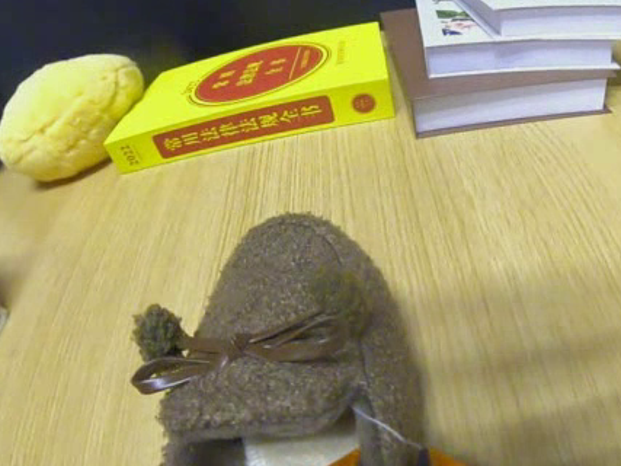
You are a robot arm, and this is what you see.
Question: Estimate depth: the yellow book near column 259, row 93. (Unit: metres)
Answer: Roughly 0.399 m.

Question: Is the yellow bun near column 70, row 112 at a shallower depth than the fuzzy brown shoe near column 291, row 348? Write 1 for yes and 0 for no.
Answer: 0

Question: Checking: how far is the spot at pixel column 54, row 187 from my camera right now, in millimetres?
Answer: Roughly 478 mm.

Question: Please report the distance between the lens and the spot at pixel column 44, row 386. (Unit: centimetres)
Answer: Close to 24.5 cm.

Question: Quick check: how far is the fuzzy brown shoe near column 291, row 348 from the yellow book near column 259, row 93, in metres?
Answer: approx 0.312 m

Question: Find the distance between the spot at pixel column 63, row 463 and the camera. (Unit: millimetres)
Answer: 195 mm.

